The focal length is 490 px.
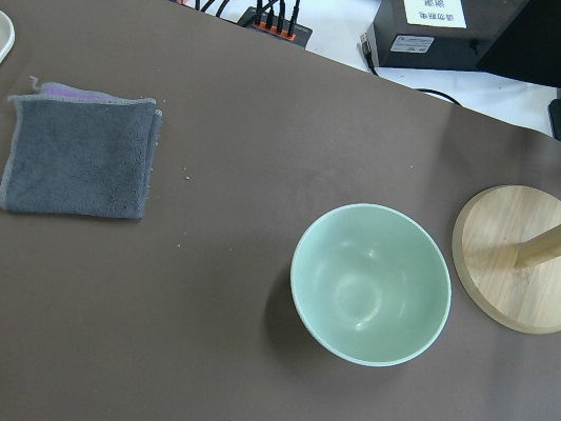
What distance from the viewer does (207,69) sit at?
51.4 cm

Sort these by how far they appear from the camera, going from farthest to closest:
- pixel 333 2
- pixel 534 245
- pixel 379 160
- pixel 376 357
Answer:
pixel 333 2
pixel 379 160
pixel 534 245
pixel 376 357

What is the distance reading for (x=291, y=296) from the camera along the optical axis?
438mm

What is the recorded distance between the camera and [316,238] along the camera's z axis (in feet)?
1.350

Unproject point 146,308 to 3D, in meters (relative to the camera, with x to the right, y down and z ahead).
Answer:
(-0.115, 0.084, 0.419)

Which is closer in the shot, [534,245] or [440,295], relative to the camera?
[440,295]

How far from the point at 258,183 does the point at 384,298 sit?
16.1 centimetres

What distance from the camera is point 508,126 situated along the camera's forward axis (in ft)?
1.761

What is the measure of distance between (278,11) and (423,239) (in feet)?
1.238

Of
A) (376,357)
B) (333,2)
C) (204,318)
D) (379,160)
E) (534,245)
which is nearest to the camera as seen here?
(376,357)

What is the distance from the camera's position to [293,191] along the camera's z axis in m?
0.477

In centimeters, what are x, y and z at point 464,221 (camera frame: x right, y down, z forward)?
(18.1, 1.1, 47.6)

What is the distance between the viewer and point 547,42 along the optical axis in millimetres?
482

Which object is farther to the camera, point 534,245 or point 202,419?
point 534,245

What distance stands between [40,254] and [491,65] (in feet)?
1.593

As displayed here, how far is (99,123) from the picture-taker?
1.528 feet

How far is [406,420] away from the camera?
1.354 feet

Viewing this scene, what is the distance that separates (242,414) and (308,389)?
59mm

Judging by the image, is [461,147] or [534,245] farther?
[461,147]

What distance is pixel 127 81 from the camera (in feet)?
1.628

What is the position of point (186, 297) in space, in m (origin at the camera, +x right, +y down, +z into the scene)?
(-0.082, 0.076, 0.427)

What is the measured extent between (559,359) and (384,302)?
178 mm

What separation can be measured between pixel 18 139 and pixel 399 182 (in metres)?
0.366
